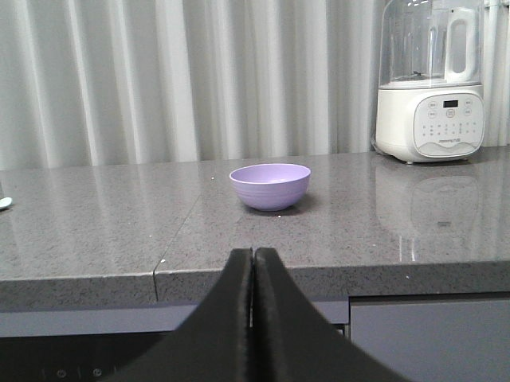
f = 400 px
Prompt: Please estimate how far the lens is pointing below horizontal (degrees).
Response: 17

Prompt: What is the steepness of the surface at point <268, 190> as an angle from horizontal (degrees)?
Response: 75

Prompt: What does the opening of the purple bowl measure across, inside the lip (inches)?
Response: 5.0

